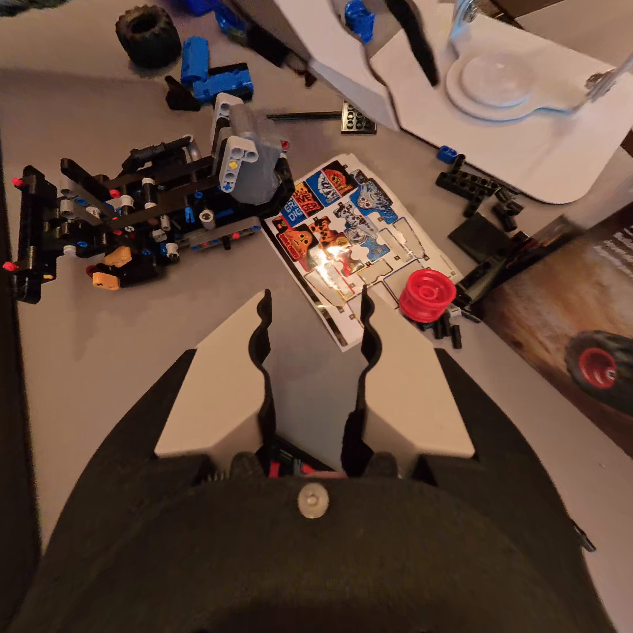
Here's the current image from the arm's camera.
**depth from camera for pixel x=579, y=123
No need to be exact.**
Maybe 9in.

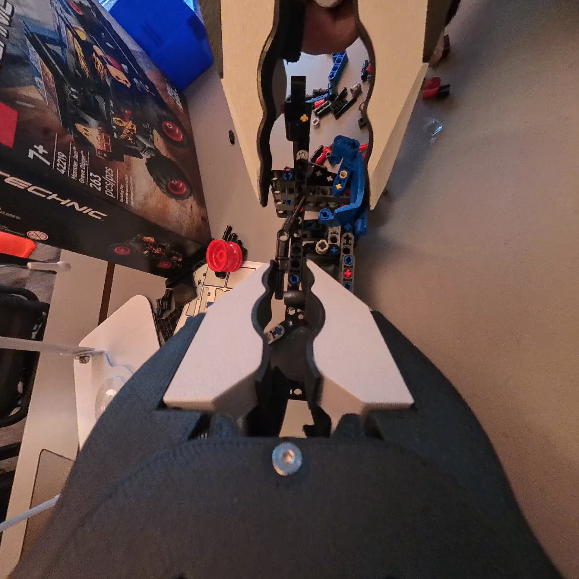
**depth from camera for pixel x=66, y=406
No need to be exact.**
Maybe 13in.

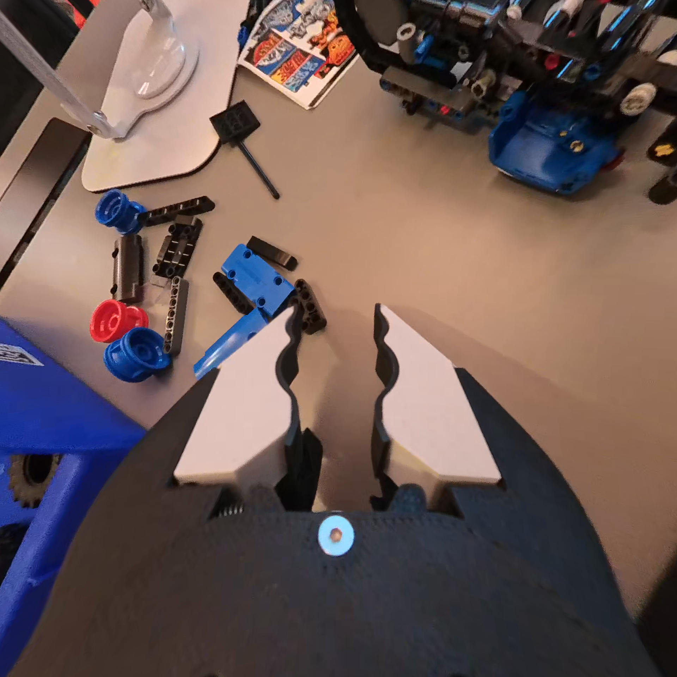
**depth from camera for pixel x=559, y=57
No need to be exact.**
Maybe 4in.

